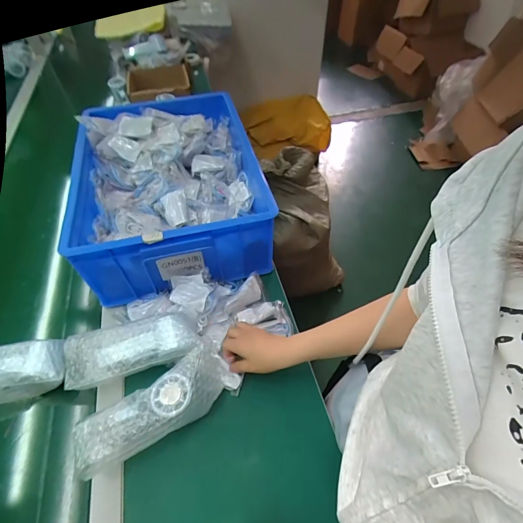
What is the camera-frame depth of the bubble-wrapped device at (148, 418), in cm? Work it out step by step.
Edge pixels: (74, 464), (220, 366)
Real size across the view ≈ 24.7 cm
Size in the image = √((220 − 74)² + (464 − 366)²) = 176 px
Focal length ≈ 330 px
Depth = focal length × real size / size in the image = 330 × 24.7 / 176 = 46.3 cm
